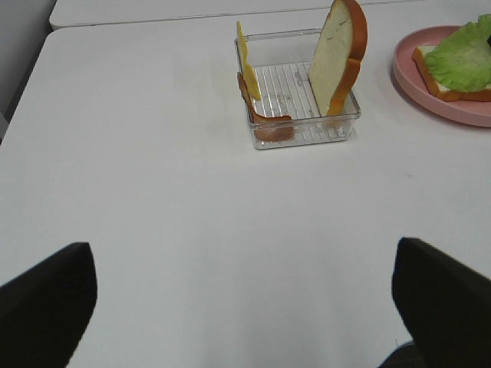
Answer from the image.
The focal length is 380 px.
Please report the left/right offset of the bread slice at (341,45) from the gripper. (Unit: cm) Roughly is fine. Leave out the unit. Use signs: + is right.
12

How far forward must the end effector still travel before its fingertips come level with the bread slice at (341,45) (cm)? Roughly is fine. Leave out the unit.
36

